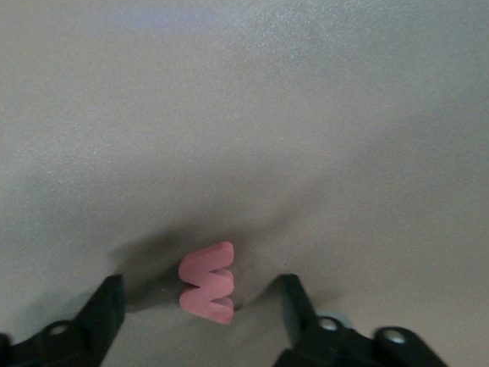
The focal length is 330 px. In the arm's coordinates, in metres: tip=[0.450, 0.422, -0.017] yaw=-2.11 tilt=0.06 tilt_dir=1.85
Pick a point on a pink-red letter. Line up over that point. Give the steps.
Pink-red letter: at (209, 283)
Going straight down, the gripper lands at: (203, 284)
Error right in the picture: about 0.004 m
Error up in the picture: about 0.012 m
Picture right, in the arm's axes = (cos(yaw), sin(yaw)) = (cos(-2.11), sin(-2.11)) = (-0.513, -0.858)
Picture up, in the arm's axes = (-sin(yaw), cos(yaw)) = (0.858, -0.513)
Move = error right * picture right + error up * picture up = 0.004 * (-0.513, -0.858) + 0.012 * (0.858, -0.513) = (0.008, -0.010) m
Target = tip + move = (0.450, 0.422) + (0.008, -0.010) = (0.458, 0.412) m
Length of the move = sqrt(0.008^2 + (-0.010)^2) = 0.013 m
Lined up before moving (within 0.02 m)? 0.013 < 0.02, so yes
